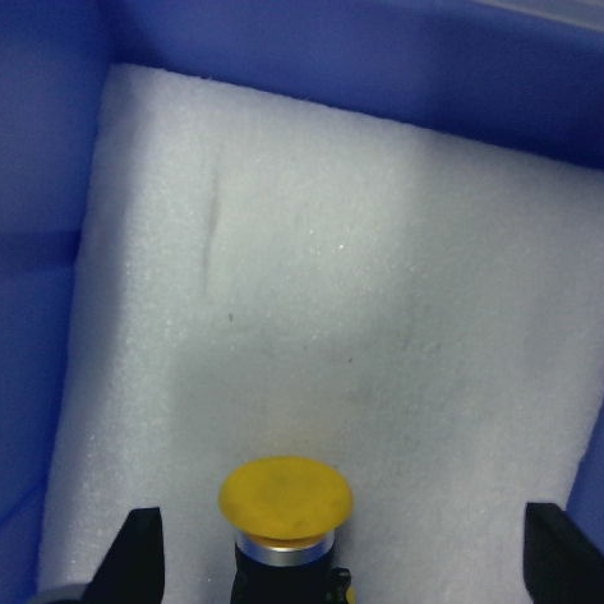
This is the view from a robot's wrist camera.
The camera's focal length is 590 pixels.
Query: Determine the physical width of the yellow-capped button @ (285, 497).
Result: 0.038 m.
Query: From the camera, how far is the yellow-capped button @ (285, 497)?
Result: 0.168 m.
